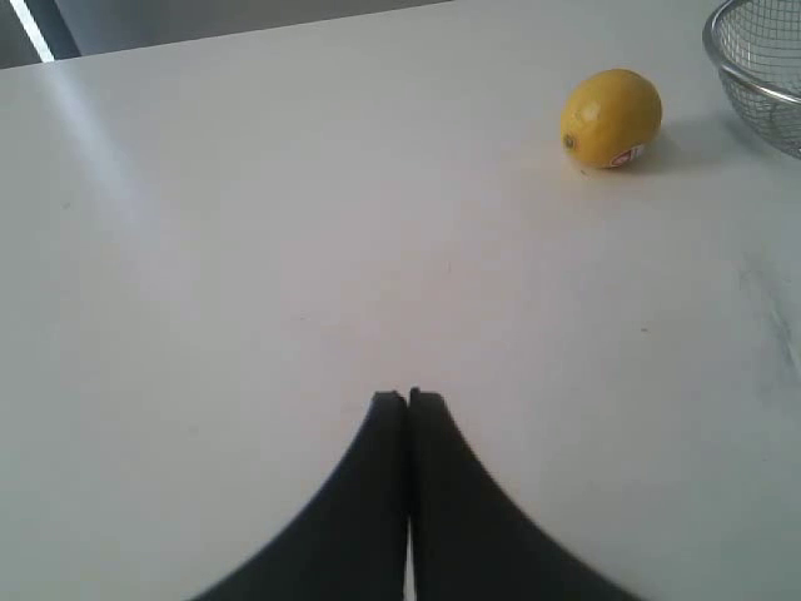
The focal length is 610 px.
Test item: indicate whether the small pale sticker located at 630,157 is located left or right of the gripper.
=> Right.
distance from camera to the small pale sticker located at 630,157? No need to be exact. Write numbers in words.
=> Thirty-eight centimetres.
